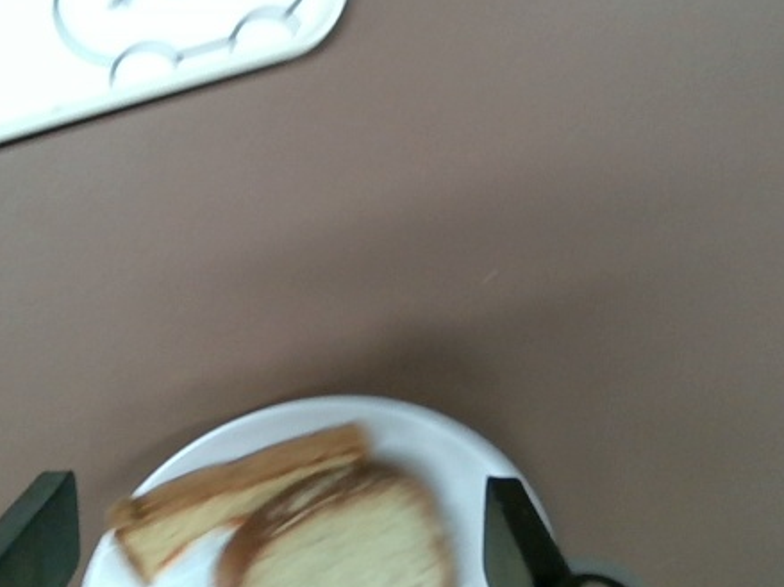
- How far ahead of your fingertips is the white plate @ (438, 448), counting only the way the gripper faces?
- 15.1 centimeters.
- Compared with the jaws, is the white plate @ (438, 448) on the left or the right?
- Right, no doubt.
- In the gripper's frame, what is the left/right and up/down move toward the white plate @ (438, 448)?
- Shift 6.1 centimeters to the right and 5.4 centimeters down.
